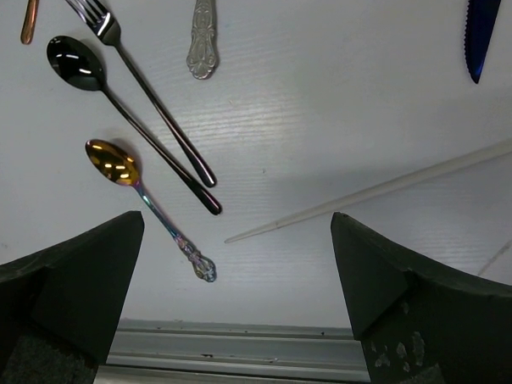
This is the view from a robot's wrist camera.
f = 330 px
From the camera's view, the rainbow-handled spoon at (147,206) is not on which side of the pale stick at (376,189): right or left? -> Right.
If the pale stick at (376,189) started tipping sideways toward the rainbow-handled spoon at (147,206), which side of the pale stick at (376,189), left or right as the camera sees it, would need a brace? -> Left.
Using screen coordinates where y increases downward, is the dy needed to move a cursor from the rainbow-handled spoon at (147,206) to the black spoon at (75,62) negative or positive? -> Negative.
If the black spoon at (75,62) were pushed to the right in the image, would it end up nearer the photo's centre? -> Yes.
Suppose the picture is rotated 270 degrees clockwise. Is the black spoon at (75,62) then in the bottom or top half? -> Bottom.
